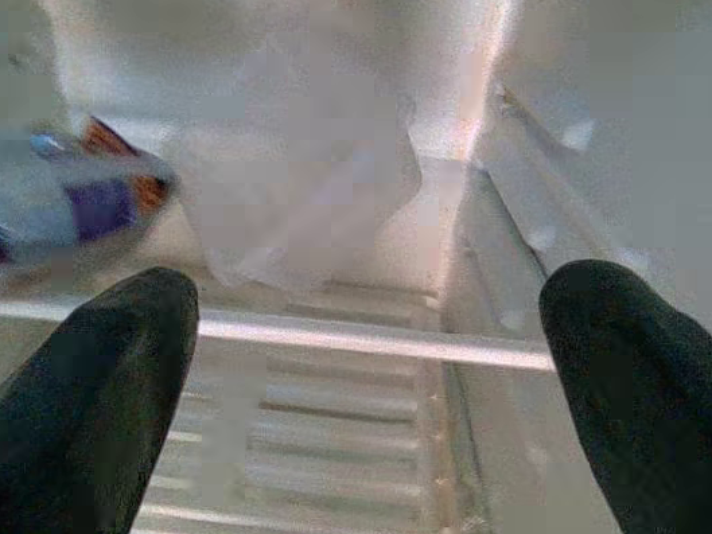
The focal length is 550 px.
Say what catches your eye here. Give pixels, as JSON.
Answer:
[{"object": "crumpled clear plastic bag", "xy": [306, 188]}]

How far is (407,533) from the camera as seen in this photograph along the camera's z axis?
0.332 meters

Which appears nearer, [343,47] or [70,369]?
[70,369]

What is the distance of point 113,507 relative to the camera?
0.223 ft

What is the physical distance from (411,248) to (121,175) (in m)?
0.280

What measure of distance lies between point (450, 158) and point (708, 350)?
15.28 inches

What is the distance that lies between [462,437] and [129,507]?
0.343 metres

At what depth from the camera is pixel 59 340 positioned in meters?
0.067

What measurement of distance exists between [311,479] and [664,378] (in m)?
0.314

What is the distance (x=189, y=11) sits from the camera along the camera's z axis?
0.397m

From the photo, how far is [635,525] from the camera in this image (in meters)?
0.075

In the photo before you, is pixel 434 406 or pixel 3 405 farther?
pixel 434 406

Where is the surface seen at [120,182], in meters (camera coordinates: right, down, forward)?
(-0.116, -0.042, 0.264)

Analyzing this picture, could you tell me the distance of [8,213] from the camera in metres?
0.227

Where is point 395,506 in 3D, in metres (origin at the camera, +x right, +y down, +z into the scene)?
(0.024, 0.150, 0.343)

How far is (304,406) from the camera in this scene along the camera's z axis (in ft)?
1.290

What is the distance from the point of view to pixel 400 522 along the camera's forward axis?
0.336 m

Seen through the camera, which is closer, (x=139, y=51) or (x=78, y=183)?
(x=78, y=183)
